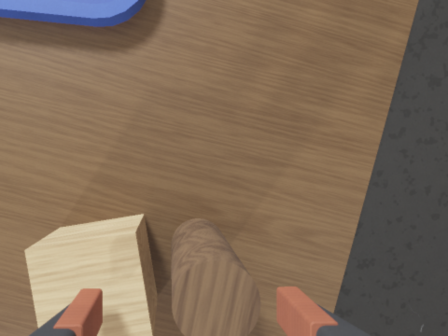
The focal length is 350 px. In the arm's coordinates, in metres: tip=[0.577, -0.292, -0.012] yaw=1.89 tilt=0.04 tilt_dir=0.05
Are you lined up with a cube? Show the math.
Cube: pixel (97, 265)
Where the gripper would land: (184, 263)
Gap right in the image: about -0.041 m
Gap up in the image: about 0.015 m
Image right, in the arm's axes = (cos(yaw), sin(yaw)) = (cos(1.89), sin(1.89)) = (-0.314, 0.949)
Image up, in the arm's axes = (-sin(yaw), cos(yaw)) = (-0.949, -0.314)
Move = gap right * image right + gap up * image up = -0.041 * (-0.314, 0.949) + 0.015 * (-0.949, -0.314) = (-0.001, -0.044) m
Target = tip + move = (0.577, -0.292) + (-0.001, -0.044) = (0.576, -0.336) m
Distance to move = sqrt((-0.001)^2 + (-0.044)^2) = 0.044 m
Lined up (within 0.02 m)? 0.044 >= 0.02, so no
